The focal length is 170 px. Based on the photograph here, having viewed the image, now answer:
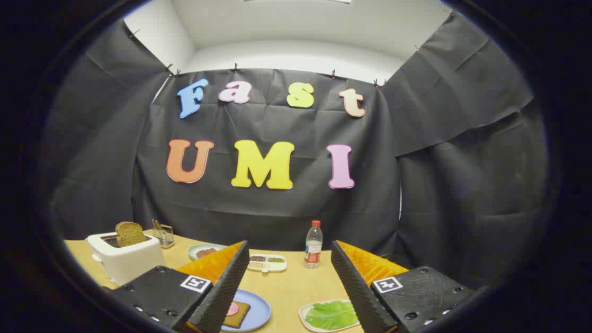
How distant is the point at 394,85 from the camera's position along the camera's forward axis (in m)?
1.065

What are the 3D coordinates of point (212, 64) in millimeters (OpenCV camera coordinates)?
(-833, -1165, 1235)

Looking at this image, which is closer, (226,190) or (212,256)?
(212,256)

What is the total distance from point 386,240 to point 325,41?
2271 millimetres

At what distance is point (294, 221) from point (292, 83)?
1088 mm

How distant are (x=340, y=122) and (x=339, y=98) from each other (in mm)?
250

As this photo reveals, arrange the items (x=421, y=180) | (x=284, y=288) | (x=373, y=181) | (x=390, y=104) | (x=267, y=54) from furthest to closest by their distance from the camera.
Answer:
(x=267, y=54), (x=390, y=104), (x=373, y=181), (x=421, y=180), (x=284, y=288)

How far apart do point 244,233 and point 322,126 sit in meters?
0.892

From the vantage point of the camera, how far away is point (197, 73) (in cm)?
104.7

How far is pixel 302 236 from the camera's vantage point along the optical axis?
893 millimetres

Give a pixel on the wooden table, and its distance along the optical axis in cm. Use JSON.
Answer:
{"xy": [282, 291], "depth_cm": 35.1}

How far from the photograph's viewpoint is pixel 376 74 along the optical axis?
51.86 inches

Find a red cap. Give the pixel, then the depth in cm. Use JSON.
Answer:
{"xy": [316, 223], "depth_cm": 58.2}

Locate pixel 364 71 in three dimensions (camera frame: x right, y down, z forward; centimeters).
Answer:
(66.4, -106.1, 131.1)

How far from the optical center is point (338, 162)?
103.2cm

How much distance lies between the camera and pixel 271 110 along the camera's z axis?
106.6cm

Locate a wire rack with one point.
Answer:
(163, 234)

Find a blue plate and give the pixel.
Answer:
[259, 313]

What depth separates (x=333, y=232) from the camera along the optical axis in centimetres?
93.7

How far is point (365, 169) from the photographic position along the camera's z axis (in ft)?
3.432

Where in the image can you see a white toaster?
(125, 257)

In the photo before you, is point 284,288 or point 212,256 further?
point 284,288

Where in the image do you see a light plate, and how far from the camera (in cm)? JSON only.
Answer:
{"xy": [204, 250], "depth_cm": 55.7}
